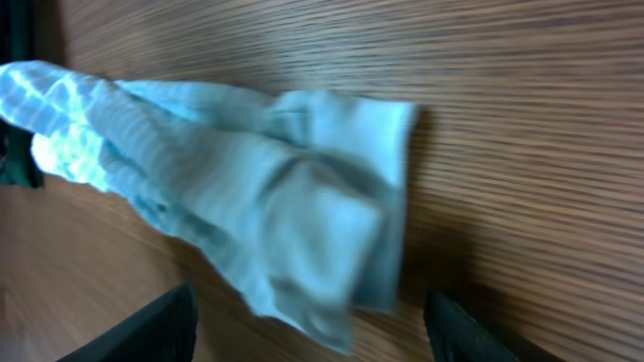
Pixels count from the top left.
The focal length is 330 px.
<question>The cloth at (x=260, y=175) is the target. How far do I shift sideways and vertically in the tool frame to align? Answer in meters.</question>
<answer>0.020 meters left, 0.026 meters up</answer>
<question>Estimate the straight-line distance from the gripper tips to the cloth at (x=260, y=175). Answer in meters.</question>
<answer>About 0.045 meters</answer>
